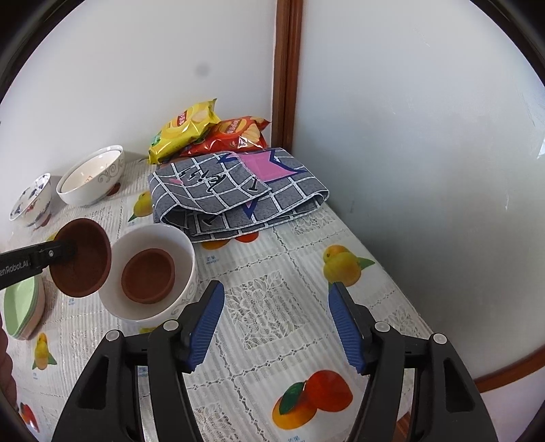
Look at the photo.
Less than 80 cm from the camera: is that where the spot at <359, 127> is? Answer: Yes.
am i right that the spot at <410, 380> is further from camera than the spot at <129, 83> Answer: No.
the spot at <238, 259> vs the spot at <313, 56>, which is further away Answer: spot at <313, 56>
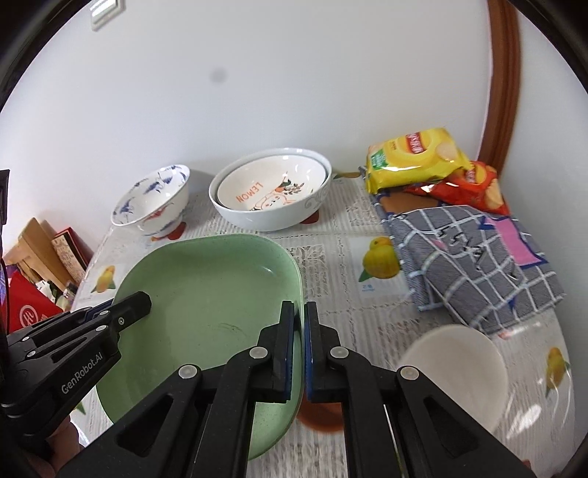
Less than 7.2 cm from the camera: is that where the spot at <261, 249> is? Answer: No.
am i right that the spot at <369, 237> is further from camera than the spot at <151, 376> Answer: Yes.
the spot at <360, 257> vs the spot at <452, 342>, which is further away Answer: spot at <360, 257>
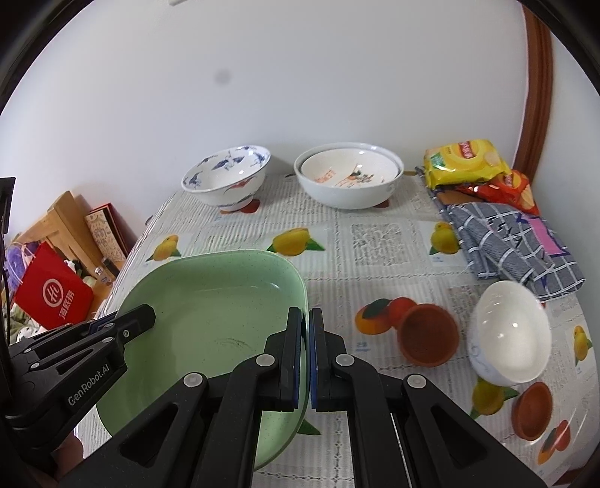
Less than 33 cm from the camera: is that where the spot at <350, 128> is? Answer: No.
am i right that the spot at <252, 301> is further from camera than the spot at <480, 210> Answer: No.
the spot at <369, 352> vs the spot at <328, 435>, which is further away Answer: spot at <369, 352>
